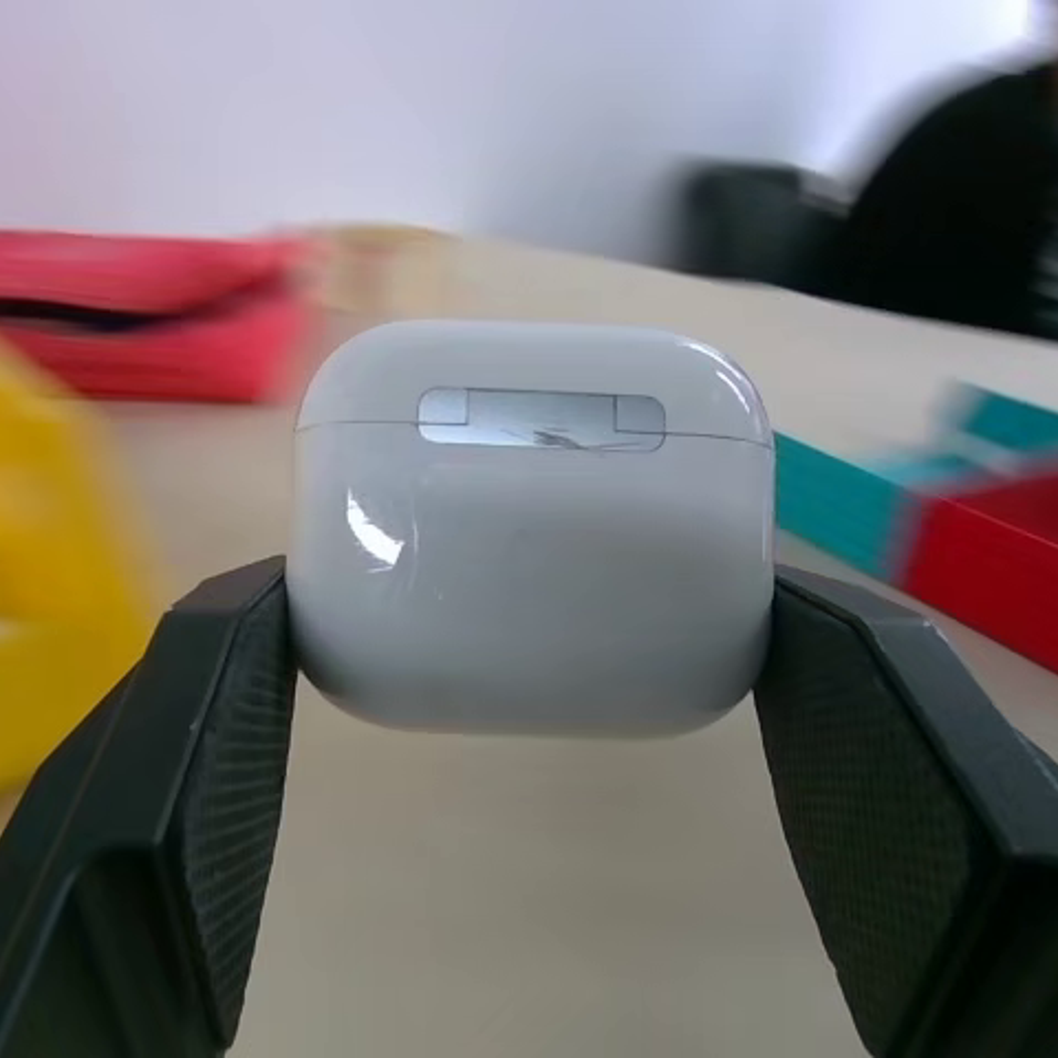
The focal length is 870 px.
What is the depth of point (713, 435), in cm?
8.9
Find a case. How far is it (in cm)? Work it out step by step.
Pixel: (534, 525)
Opposite edges: (291, 520), (775, 539)
Apparent size = √((775 - 291)² + (539 - 520)²) = 484 px
Actual size ≈ 5.1 cm
Depth = focal length × actual size / apparent size = 870 × 5.1 / 484 = 9.2 cm
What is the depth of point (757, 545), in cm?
8.9
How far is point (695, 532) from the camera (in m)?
0.087
